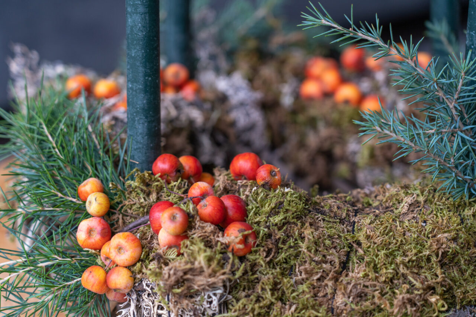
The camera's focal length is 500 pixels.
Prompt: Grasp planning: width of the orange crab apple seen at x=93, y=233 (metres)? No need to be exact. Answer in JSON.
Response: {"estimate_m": 0.02}

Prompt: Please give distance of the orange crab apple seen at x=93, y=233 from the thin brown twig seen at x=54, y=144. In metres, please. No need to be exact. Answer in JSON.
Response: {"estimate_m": 0.08}

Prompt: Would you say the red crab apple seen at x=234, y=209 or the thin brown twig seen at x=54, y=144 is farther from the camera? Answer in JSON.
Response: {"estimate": "thin brown twig"}

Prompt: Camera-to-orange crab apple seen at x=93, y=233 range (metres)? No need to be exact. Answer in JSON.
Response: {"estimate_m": 0.27}

